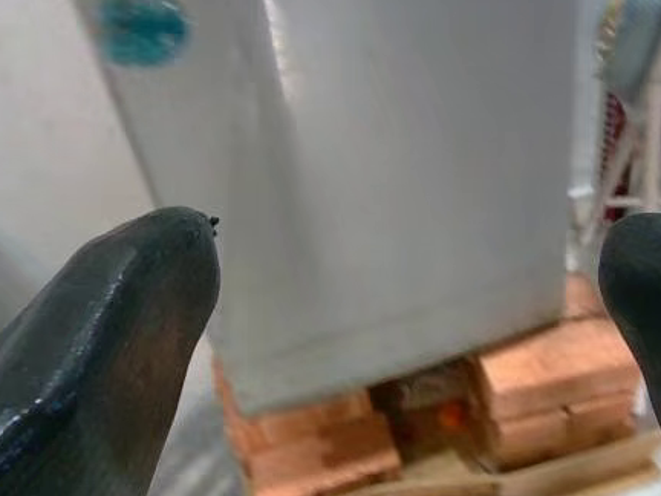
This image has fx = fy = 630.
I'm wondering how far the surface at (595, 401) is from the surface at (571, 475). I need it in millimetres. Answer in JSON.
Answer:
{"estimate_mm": 110}
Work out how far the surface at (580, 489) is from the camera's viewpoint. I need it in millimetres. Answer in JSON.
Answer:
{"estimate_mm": 864}
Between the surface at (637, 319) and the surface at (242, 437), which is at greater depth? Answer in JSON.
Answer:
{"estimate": "surface at (242, 437)"}
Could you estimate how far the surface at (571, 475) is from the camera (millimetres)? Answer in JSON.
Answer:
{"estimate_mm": 851}
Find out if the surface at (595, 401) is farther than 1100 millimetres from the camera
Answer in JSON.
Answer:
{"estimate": false}
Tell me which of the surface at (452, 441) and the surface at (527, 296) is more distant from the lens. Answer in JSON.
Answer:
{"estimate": "surface at (452, 441)"}
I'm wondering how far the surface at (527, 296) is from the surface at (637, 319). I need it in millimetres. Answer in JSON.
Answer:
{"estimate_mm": 782}
